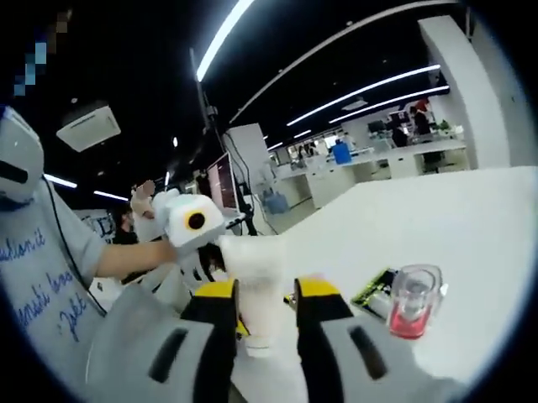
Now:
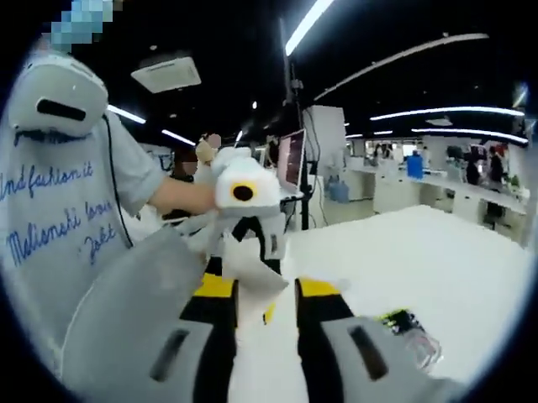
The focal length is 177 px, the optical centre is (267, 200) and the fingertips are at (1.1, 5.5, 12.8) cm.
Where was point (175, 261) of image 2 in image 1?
[151, 317]
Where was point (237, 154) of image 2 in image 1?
[171, 195]
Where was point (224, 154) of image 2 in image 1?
[160, 200]
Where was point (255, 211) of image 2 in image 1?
[211, 235]
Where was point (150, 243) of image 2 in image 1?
[122, 306]
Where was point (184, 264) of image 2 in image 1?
[161, 317]
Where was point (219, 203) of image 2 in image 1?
[176, 243]
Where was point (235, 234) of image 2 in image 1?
[202, 264]
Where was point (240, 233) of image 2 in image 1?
[203, 263]
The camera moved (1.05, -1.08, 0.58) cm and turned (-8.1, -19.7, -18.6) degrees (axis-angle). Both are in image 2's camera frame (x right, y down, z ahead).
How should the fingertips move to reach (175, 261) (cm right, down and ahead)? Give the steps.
In image 1: (151, 317)
Lens distortion: too large to triangulate
Depth ~ 28.8 cm
Right of the camera ~ -17.4 cm
Down from the camera ~ 11.6 cm
From the fingertips = (right, down, depth) - fingertips = (-17.4, 11.6, 28.8) - (1.1, 5.5, 12.8) = (-18.5, 6.1, 16.0) cm
Would closing now pinch that exact spot? no
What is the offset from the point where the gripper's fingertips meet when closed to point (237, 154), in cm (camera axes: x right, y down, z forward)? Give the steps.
In image 1: (171, 195)
Lens distortion: too large to triangulate
Depth ~ 21.7 cm
Right of the camera ~ -3.8 cm
Down from the camera ~ -5.9 cm
From the fingertips = (right, down, depth) - fingertips = (-3.8, -5.9, 21.7) - (1.1, 5.5, 12.8) = (-4.9, -11.4, 8.9) cm
Would closing now pinch that exact spot? no
